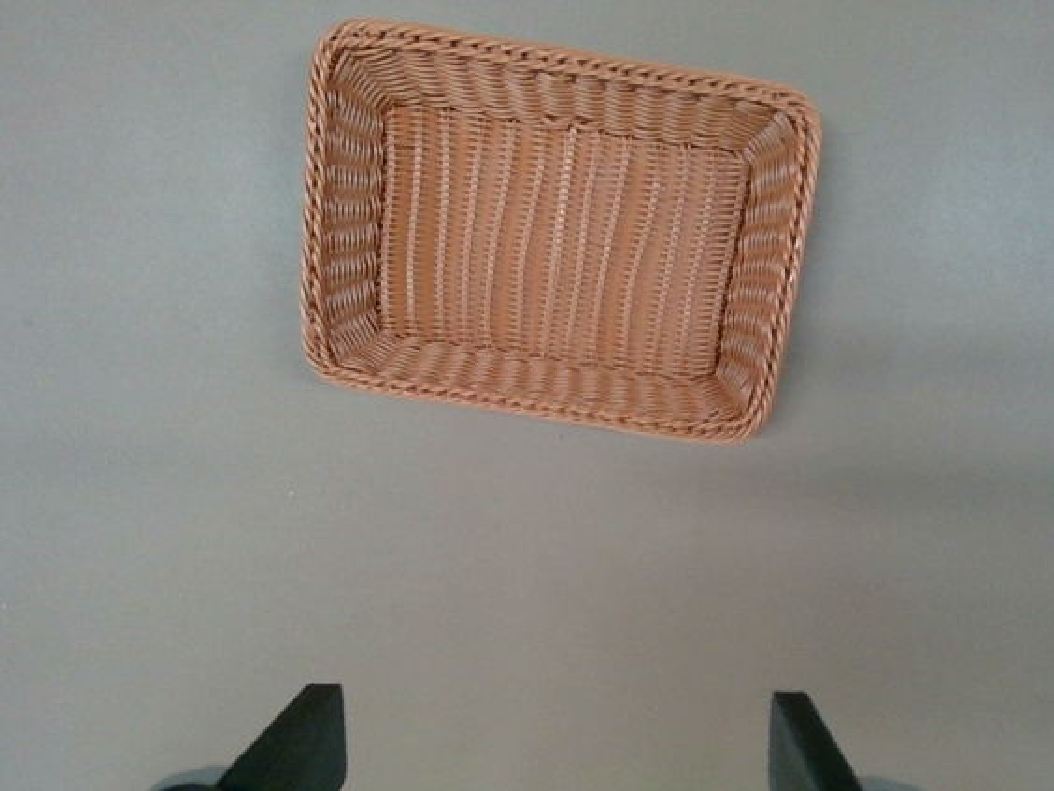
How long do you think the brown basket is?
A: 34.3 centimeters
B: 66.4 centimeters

A

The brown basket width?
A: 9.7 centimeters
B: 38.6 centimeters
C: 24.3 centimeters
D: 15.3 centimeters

C

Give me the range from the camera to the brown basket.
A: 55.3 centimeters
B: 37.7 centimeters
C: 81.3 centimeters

A

